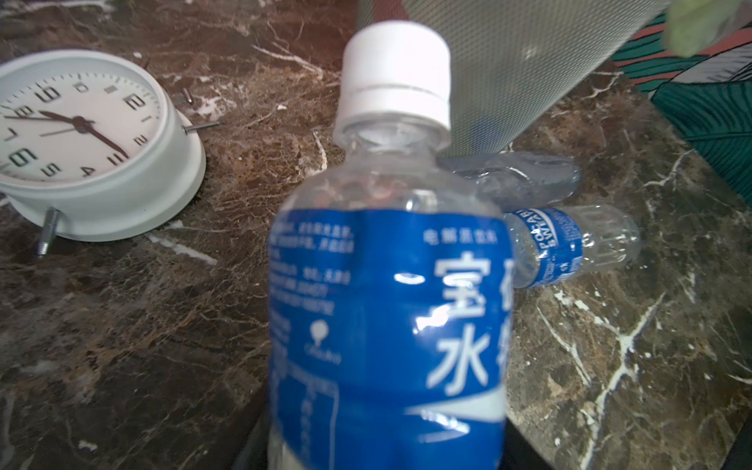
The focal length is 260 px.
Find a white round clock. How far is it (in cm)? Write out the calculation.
Location: (100, 155)
Edge pixels: (102, 53), (102, 241)
Size in pixels = 241 - 53 = 188 px
Actual size ≈ 11.7 cm
Depth = focal length × actual size / size in pixels = 260 × 11.7 / 188 = 16.2 cm
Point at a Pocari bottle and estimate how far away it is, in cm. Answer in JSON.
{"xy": [568, 242], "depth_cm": 20.6}
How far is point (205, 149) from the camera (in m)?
0.228
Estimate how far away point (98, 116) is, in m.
0.171
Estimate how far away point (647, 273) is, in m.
0.305
